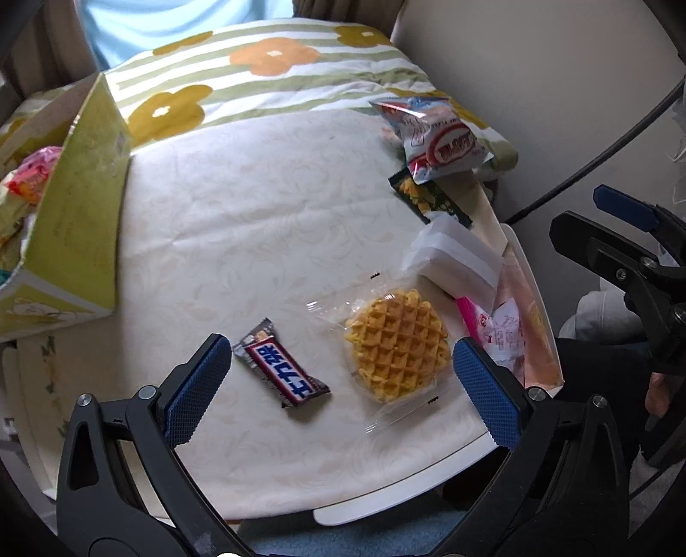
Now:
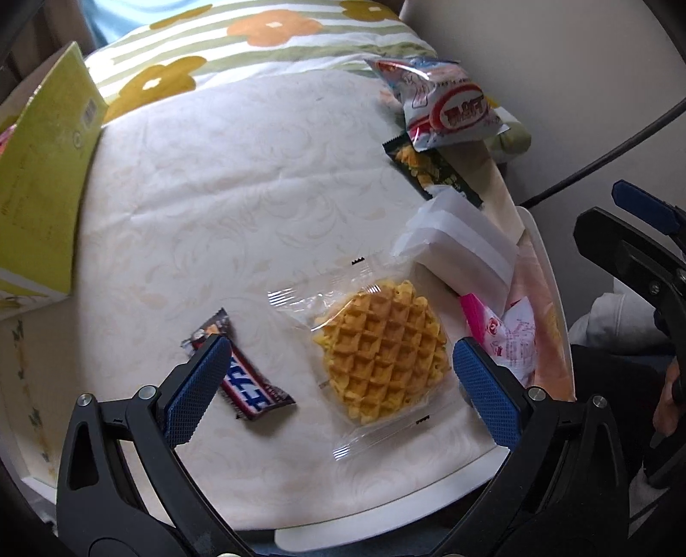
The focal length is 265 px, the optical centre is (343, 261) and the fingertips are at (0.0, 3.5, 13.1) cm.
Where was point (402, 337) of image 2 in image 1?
[413, 332]
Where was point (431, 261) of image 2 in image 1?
[431, 273]
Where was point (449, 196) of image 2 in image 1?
[444, 220]
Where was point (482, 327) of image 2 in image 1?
[475, 322]
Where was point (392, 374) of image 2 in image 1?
[407, 361]
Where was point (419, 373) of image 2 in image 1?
[428, 360]
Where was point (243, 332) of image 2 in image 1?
[285, 336]
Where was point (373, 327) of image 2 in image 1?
[390, 325]
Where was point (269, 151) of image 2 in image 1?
[294, 187]
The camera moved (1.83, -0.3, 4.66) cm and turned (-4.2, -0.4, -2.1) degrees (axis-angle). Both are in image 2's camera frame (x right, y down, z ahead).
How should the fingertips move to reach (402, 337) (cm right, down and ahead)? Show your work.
In image 1: (413, 332)
Lens distortion: small
Corrected for the turn = (413, 332) rotated by (4.2, 0.4, 2.1) degrees = (412, 314)
Parallax in y = 314 - 337 = -23 px
Pixels from centre = 314 - 261 = 53 px
Depth = (focal length * move down - pixels from centre * move ahead) / parallax = (265 * (-0.3) - 53 * 4.66) / (-23) = (-79.5 - 246.98) / (-23) = -326.48 / (-23) = 14.2 cm
Right of the camera ~ 3.4 cm
Down from the camera ~ 4.3 cm
From the fingertips = (right, down, depth) - fingertips = (3.4, 4.3, 14.2) - (0.0, 3.5, 13.1) = (3.4, 0.8, 1.1) cm
Between the fingers? maybe
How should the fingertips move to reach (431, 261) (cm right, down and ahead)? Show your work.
In image 1: (431, 273)
Lens distortion: small
Corrected for the turn = (431, 273) rotated by (4.2, 0.4, 2.1) degrees = (433, 257)
Parallax in y = 257 - 261 = -4 px, too small to triangulate
Depth ~ 16.8 cm
Right of the camera ~ 5.8 cm
Down from the camera ~ 0.0 cm
From the fingertips = (right, down, depth) - fingertips = (5.8, 0.0, 16.8) - (0.0, 3.5, 13.1) = (5.8, -3.5, 3.7) cm
Between the fingers? no
